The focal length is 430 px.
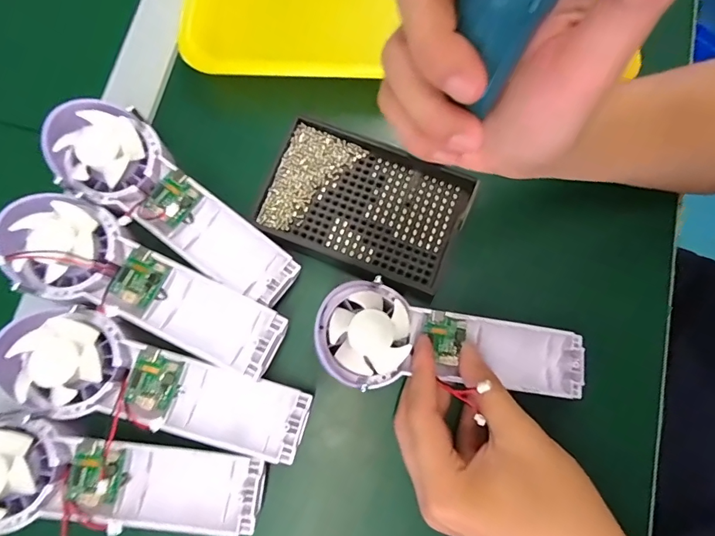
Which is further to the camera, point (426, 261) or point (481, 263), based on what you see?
point (481, 263)

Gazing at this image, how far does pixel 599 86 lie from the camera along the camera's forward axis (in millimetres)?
153

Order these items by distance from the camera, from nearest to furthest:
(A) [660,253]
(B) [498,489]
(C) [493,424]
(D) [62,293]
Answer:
(B) [498,489]
(C) [493,424]
(D) [62,293]
(A) [660,253]

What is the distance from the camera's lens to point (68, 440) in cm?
25.1

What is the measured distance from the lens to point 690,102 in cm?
24.0

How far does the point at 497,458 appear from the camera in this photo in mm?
220

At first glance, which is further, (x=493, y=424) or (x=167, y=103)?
(x=167, y=103)

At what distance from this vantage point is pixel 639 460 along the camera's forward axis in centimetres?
30.1

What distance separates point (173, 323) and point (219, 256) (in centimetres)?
5.2

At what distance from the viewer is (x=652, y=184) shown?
0.926ft

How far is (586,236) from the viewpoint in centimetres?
33.7

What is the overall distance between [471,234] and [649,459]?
0.671 feet

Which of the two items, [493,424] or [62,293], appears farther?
[62,293]

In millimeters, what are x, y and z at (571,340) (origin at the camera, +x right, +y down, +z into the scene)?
(141, 48, 284)

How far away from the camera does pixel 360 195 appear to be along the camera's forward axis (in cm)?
30.3

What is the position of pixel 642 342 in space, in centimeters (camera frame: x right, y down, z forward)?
(21.5, 5.6, 32.5)

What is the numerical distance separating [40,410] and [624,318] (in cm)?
40.1

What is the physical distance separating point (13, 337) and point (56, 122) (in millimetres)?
131

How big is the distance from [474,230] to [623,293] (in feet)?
0.401

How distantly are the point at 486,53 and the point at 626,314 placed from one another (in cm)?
26.7

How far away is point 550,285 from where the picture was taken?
0.352 metres

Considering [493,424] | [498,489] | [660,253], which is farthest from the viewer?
[660,253]

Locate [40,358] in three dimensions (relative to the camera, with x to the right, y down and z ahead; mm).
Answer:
(-179, 51, 243)
